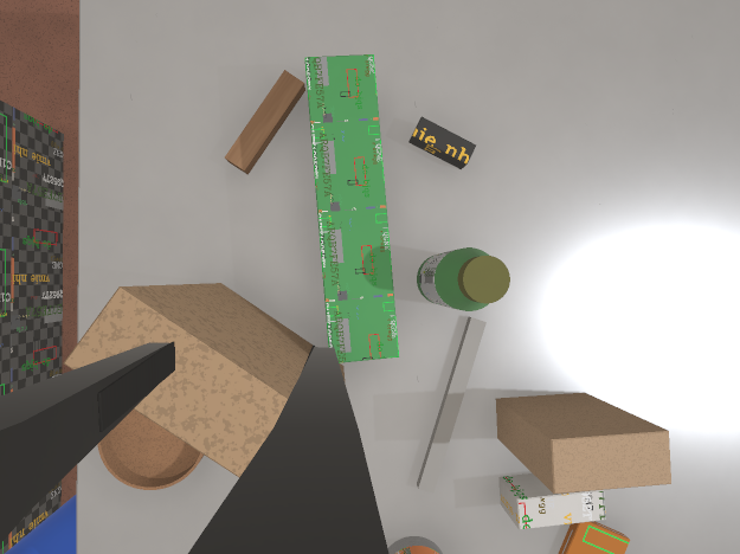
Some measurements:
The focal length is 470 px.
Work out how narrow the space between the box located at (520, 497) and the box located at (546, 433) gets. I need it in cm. 3.2
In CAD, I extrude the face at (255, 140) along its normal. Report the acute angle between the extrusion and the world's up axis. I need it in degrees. 1
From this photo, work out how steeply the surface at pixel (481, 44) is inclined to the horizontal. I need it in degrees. 0
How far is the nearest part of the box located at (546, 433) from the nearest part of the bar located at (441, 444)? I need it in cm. 3.1
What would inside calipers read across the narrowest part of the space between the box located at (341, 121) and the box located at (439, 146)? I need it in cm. 3.2
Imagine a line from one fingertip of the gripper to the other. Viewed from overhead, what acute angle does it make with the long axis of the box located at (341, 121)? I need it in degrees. 83
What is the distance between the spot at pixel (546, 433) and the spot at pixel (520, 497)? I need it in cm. 8.9
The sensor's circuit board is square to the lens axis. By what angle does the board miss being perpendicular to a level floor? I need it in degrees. 86
